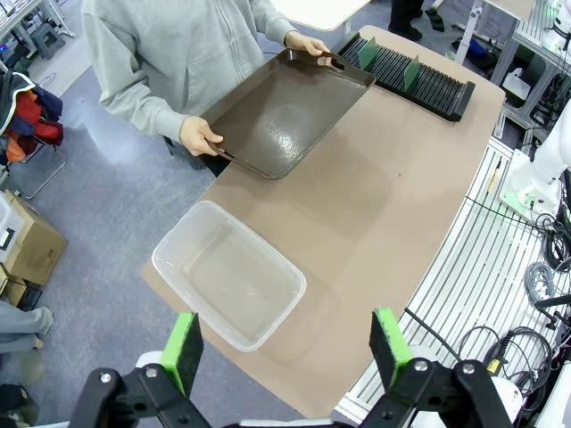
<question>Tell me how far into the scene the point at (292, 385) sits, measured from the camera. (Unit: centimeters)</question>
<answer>about 65.9 cm</answer>
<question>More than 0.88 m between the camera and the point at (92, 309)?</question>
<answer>yes</answer>
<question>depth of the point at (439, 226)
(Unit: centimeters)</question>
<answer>about 76.0 cm</answer>
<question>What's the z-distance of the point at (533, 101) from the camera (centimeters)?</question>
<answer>about 152.7 cm</answer>
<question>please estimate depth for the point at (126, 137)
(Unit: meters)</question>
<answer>about 2.097 m</answer>
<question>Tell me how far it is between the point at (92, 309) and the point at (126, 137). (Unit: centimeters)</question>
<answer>about 122.3 cm</answer>
